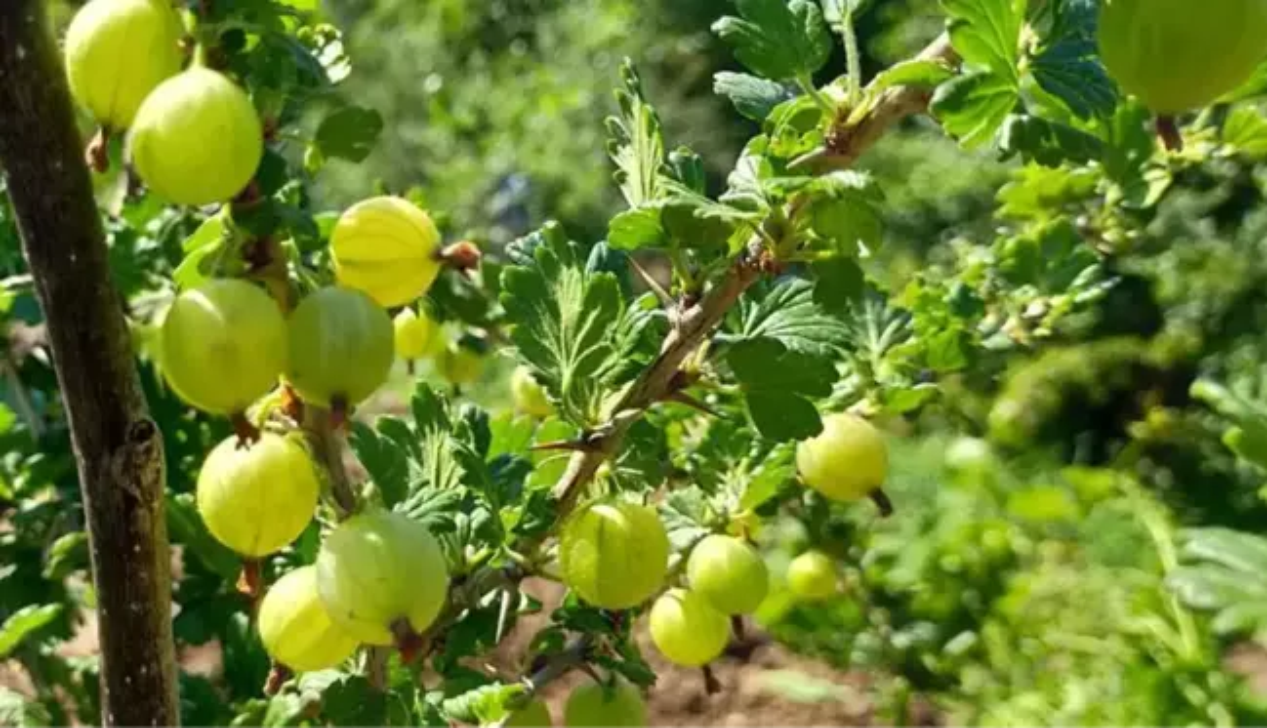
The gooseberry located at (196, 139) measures 19 mm across.
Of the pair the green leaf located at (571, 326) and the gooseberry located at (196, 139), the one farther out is the green leaf.
